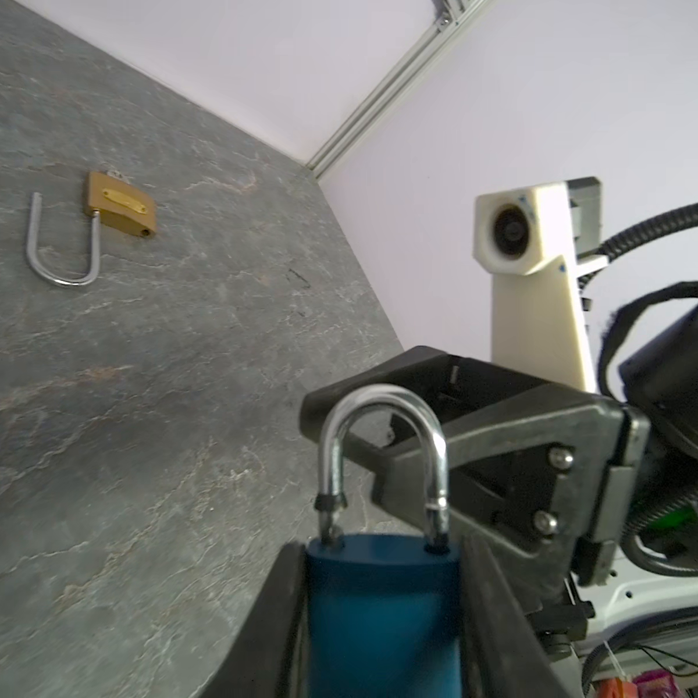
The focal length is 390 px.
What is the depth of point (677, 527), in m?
0.218
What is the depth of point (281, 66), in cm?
65.2
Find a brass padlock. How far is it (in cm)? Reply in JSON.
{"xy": [125, 207], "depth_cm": 36.0}
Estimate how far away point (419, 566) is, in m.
0.086
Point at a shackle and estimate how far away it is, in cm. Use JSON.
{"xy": [381, 396], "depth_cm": 9.3}
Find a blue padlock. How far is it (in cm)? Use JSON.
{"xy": [381, 583], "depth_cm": 8.5}
